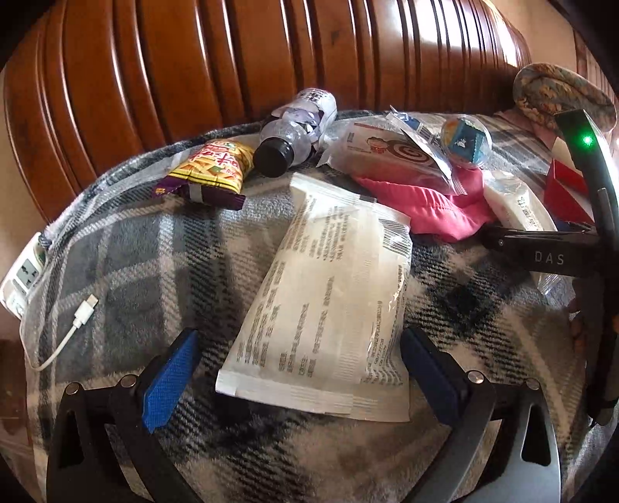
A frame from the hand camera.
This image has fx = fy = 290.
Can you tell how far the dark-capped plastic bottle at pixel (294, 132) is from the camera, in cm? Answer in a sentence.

The dark-capped plastic bottle at pixel (294, 132) has a depth from the camera of 20.1 cm.

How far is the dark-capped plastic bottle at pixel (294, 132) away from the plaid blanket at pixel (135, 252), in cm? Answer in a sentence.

The distance separating the dark-capped plastic bottle at pixel (294, 132) and the plaid blanket at pixel (135, 252) is roughly 15.8 cm.

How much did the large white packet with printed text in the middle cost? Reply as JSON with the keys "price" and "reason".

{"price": null, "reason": "The photo does not show what the packet cost."}

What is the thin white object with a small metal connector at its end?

It is a white cable with a plug.

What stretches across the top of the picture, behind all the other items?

A brown wooden headboard

